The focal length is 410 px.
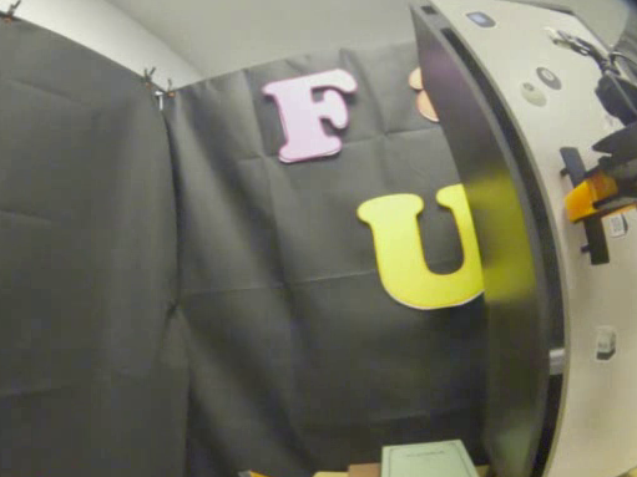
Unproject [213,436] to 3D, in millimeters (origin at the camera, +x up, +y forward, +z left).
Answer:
(-624, 958, 249)

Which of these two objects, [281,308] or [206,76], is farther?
[206,76]

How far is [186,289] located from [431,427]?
810 millimetres

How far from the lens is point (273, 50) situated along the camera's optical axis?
2.731m

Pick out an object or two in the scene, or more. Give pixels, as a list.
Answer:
- cabinet (600, 329)

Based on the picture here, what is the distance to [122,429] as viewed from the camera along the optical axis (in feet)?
2.351

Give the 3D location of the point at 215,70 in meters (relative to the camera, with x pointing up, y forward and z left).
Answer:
(1.556, 2.913, 0.694)

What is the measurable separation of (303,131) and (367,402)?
0.877 meters

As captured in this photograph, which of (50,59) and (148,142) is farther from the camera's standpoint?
(148,142)

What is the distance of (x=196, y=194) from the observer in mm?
1147

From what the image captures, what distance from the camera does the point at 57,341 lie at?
0.627m

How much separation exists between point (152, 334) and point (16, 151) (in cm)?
61.0

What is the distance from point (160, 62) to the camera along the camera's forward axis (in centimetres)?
220.7

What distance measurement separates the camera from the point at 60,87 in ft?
2.688

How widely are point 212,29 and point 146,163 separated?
1.938 m

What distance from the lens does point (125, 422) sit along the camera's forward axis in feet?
2.399

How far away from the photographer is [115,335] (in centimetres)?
78.6

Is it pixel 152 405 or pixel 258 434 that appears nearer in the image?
pixel 152 405
